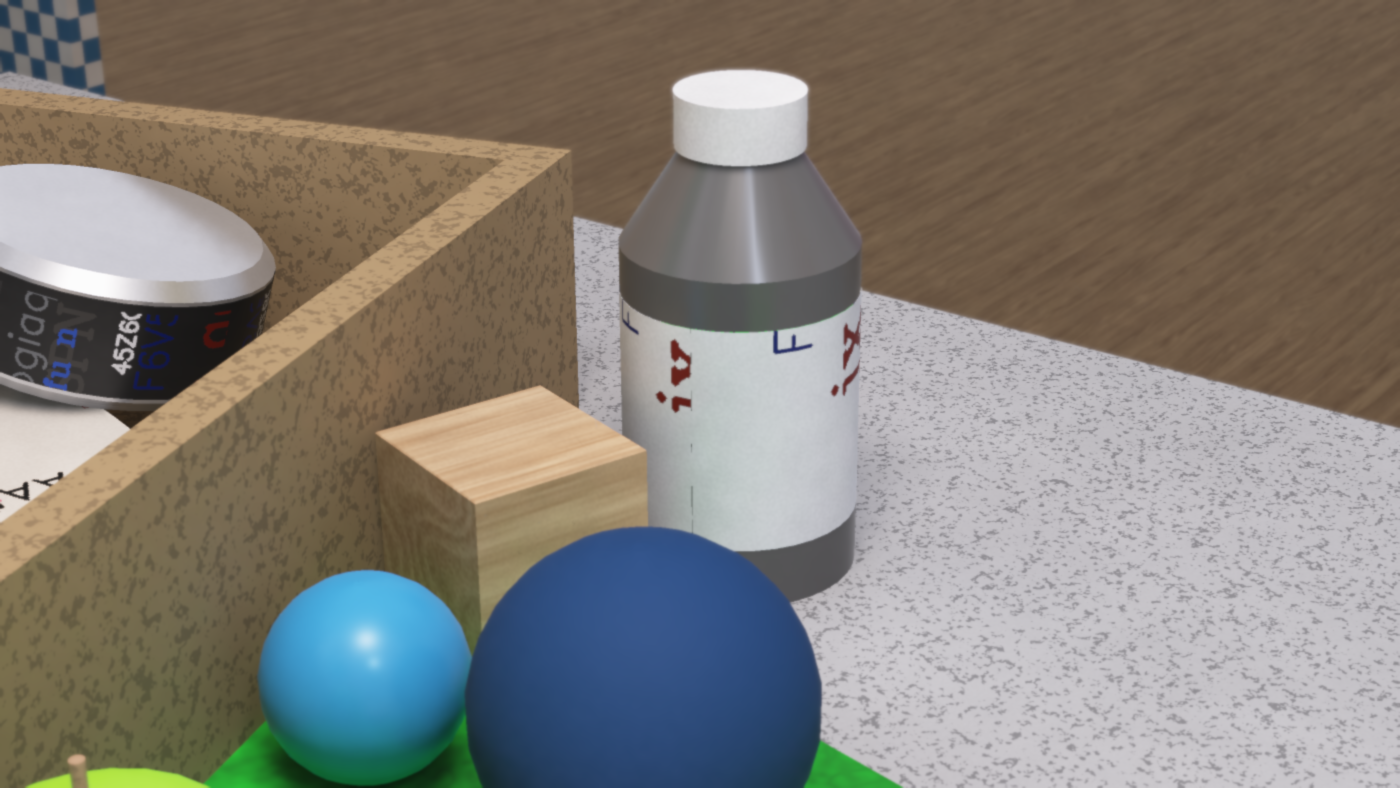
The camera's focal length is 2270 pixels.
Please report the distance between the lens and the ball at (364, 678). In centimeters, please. ~43.5 cm
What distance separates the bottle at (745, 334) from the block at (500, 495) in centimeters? ~6.5 cm
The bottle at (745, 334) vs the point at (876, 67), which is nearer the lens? The bottle at (745, 334)
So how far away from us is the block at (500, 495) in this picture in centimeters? ~48.1 cm
